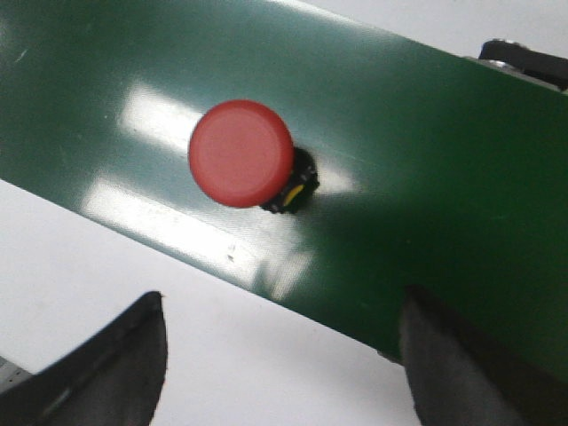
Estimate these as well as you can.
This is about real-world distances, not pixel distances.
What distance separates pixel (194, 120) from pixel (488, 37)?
19.2 cm
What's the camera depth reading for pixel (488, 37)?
27.7 cm
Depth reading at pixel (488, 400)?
7.1 cm
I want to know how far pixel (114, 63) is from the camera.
23.4 cm
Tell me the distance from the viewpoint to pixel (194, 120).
22.8 cm
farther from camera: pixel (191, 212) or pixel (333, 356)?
Pixel (333, 356)
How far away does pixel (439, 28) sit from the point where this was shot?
28.1 cm
